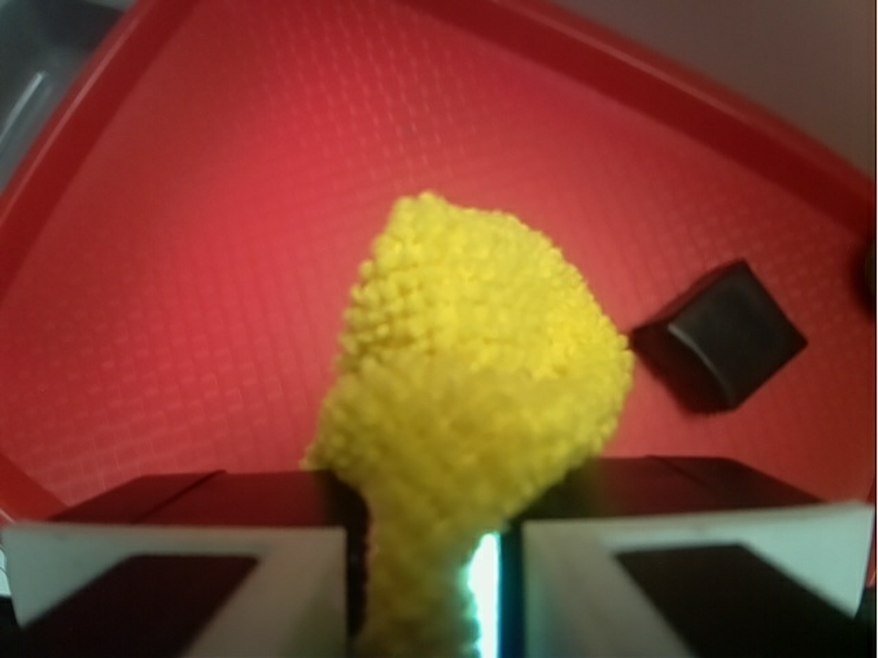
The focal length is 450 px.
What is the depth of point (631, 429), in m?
0.19
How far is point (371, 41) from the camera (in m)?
0.21
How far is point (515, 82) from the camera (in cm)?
21.0
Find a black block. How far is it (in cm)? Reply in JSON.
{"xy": [720, 333], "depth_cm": 17.3}
